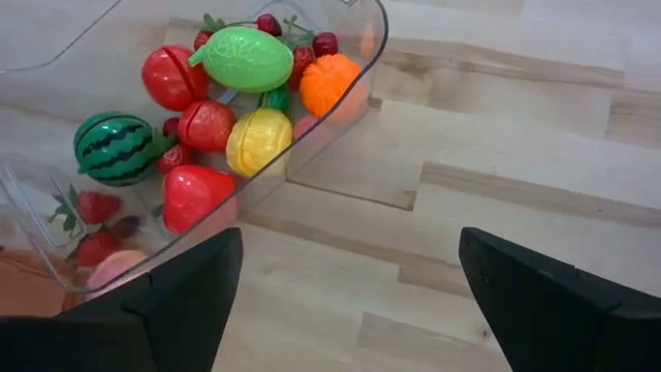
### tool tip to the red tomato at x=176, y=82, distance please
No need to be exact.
Distance is 231mm.

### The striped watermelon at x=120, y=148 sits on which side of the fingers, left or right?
Left, judging by the image.

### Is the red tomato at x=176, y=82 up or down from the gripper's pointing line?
Move the gripper up.

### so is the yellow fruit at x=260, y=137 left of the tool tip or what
Yes.

